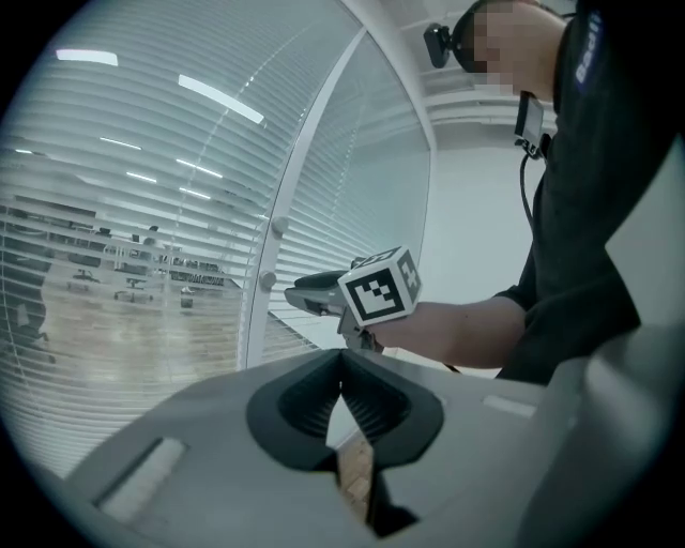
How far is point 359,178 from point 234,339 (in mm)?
563

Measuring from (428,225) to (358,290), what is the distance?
1.047 meters

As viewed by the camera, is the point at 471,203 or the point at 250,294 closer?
the point at 250,294

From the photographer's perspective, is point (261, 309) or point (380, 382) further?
point (261, 309)

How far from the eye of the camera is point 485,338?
0.513 feet

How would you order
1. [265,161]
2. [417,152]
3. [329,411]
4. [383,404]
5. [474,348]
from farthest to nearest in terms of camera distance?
[417,152], [265,161], [474,348], [329,411], [383,404]

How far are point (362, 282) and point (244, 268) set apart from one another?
23.5cm

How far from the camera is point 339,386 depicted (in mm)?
98

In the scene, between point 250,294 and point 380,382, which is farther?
point 250,294

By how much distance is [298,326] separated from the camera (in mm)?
387

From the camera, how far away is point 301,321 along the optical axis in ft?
1.286

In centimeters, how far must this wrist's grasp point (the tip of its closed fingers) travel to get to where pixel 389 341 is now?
12.1

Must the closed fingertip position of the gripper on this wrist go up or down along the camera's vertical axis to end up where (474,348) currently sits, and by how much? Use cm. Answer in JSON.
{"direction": "down", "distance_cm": 4.3}

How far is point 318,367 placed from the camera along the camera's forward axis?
80mm

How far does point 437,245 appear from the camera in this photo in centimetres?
94.4

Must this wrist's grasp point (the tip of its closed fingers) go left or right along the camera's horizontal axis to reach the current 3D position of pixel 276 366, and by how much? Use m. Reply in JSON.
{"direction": "left", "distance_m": 0.044}

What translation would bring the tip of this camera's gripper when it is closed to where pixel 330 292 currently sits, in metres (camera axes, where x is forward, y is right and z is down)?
(0.110, -0.027, -0.027)

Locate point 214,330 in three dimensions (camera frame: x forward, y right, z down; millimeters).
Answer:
(251, -246, 109)

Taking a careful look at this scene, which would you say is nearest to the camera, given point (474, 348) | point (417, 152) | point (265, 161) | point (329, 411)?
point (329, 411)

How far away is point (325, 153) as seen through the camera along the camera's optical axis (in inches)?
14.55

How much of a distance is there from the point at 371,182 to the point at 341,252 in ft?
0.962

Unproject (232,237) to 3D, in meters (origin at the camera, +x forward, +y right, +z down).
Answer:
(0.256, -0.201, -0.066)

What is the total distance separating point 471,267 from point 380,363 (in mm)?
1045

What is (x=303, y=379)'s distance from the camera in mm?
68

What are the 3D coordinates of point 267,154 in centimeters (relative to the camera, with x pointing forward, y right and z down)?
(26.2, -15.3, -23.7)

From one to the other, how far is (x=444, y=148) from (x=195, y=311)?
1726mm

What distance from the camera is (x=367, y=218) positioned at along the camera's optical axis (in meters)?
0.542
